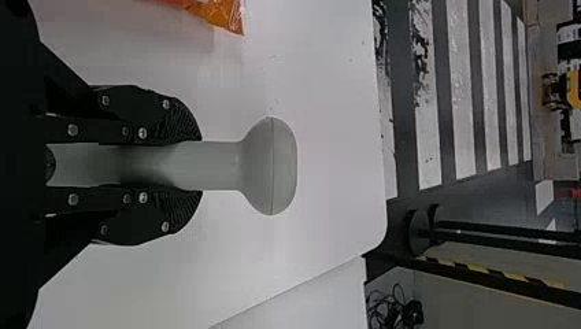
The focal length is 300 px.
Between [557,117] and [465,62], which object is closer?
[465,62]

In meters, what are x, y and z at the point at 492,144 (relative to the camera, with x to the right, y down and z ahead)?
(2.309, -0.218, 3.454)

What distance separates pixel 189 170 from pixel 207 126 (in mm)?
101

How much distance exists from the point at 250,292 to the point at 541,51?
7284 mm

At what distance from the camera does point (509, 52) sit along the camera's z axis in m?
4.09

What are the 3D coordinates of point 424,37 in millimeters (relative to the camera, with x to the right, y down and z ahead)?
(1004, -979, 2304)

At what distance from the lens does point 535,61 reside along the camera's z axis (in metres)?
5.06

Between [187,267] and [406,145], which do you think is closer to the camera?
[187,267]

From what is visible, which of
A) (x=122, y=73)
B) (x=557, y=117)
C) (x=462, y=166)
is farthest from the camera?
(x=557, y=117)

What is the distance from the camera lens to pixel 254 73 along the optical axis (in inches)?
12.66

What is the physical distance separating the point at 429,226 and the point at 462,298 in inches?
21.04

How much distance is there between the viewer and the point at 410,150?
2.11m

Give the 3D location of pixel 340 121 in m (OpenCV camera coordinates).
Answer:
(0.063, -0.059, 0.417)

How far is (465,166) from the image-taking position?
282.6 centimetres

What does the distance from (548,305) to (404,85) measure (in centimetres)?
150.2

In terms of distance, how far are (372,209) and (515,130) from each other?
15.897ft

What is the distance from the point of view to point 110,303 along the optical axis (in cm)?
22.5

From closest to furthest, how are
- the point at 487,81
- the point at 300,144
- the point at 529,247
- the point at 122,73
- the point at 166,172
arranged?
the point at 166,172
the point at 122,73
the point at 300,144
the point at 529,247
the point at 487,81

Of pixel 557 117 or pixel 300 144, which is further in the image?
pixel 557 117

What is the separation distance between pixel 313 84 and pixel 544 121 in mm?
6740

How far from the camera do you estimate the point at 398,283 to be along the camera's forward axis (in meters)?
1.94

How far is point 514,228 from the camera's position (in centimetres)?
197.7

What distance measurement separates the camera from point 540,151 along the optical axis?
5.08m
